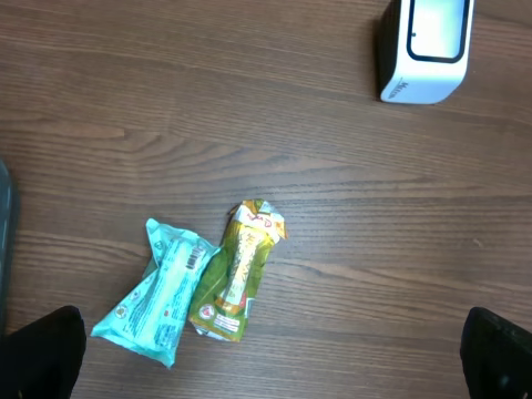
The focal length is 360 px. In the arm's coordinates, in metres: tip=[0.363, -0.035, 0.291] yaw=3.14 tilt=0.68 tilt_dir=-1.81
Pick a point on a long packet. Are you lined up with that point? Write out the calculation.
Long packet: at (225, 294)
Going straight down, the gripper lands at: (215, 288)
Gap right in the picture: about 0.009 m
Gap up in the picture: about -0.005 m
Picture right, in the arm's axes = (cos(yaw), sin(yaw)) = (cos(3.14), sin(3.14)) = (-1.000, 0.002)
Picture up, in the arm's axes = (-sin(yaw), cos(yaw)) = (-0.002, -1.000)
Move = gap right * picture right + gap up * picture up = 0.009 * (-1.000, 0.002) + (-0.005) * (-0.002, -1.000) = (-0.009, 0.005) m
Goal = tip + move = (0.363, -0.035) + (-0.009, 0.005) = (0.354, -0.030) m
Length of the move = sqrt((-0.009)^2 + 0.005^2) = 0.010 m
Lined up (within 0.02 m)? 0.010 < 0.02, so yes
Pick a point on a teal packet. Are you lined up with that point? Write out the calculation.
Teal packet: at (141, 326)
Going straight down, the gripper lands at: (215, 288)
Gap right in the picture: about -0.068 m
Gap up in the picture: about -0.034 m
Picture right, in the arm's axes = (cos(yaw), sin(yaw)) = (cos(3.14), sin(3.14)) = (-1.000, 0.002)
Picture up, in the arm's axes = (-sin(yaw), cos(yaw)) = (-0.002, -1.000)
Move = gap right * picture right + gap up * picture up = -0.068 * (-1.000, 0.002) + (-0.034) * (-0.002, -1.000) = (0.068, 0.034) m
Goal = tip + move = (0.363, -0.035) + (0.068, 0.034) = (0.431, -0.001) m
Length of the move = sqrt(0.068^2 + 0.034^2) = 0.076 m
Lined up (within 0.02 m)? 0.076 >= 0.02, so no
